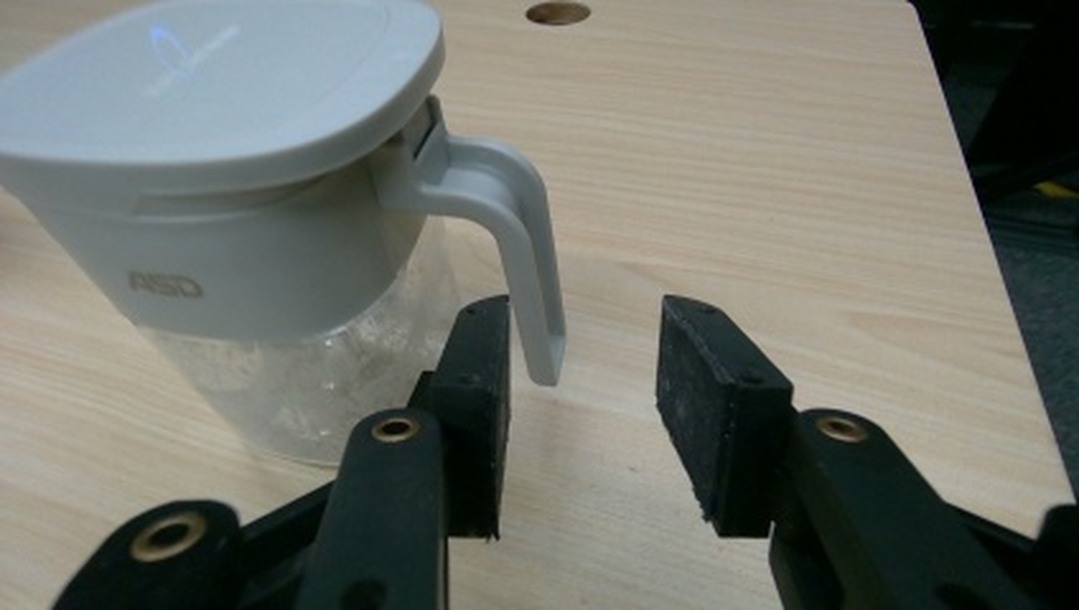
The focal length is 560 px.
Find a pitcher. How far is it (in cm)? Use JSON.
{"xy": [232, 230], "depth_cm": 10.0}
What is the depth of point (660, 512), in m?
0.162
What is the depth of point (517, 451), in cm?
17.7
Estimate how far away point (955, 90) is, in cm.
133.8
